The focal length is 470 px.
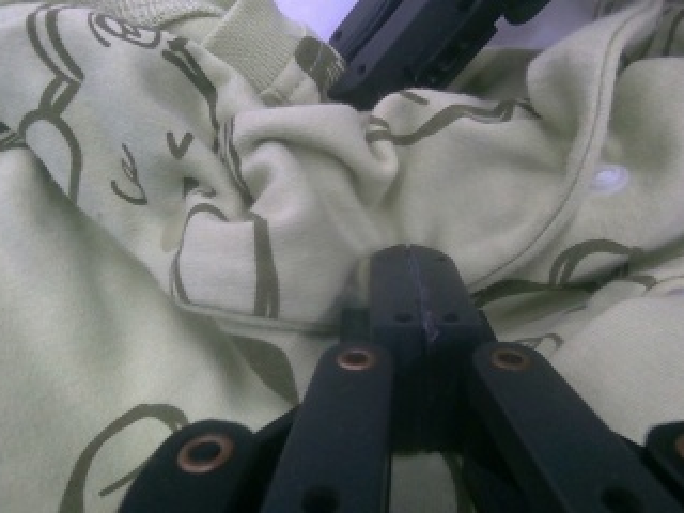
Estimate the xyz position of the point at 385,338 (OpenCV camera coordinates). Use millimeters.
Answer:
(7, 14, 78)

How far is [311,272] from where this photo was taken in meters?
0.10

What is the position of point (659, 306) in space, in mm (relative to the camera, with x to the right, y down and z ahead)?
(72, 11, 102)

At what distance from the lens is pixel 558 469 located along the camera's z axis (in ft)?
0.16

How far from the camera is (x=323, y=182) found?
4.01 inches

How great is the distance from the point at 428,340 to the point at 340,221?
3.6 cm

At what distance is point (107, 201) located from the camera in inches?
4.29

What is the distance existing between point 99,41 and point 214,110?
2.8 centimetres

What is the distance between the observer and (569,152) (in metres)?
0.11

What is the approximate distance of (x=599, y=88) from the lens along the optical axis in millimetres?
103

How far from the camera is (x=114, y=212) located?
0.11 m

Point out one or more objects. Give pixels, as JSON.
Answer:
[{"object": "shirt", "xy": [69, 298]}]

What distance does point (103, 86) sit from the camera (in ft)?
0.34

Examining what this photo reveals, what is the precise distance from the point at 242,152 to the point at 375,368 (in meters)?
0.06

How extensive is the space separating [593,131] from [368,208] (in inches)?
2.15
